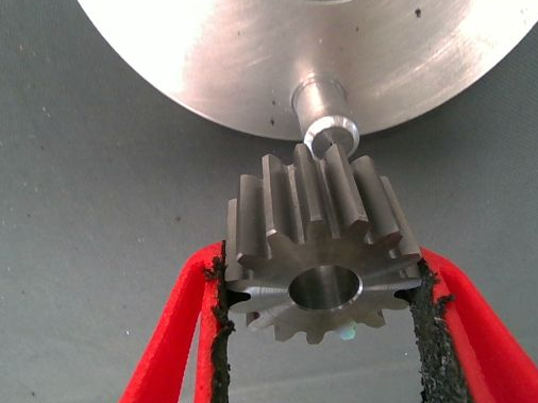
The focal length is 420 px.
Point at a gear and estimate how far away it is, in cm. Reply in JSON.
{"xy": [322, 249], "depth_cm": 7.9}
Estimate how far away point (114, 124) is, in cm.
13.2
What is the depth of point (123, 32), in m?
0.112
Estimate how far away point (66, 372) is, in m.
0.208
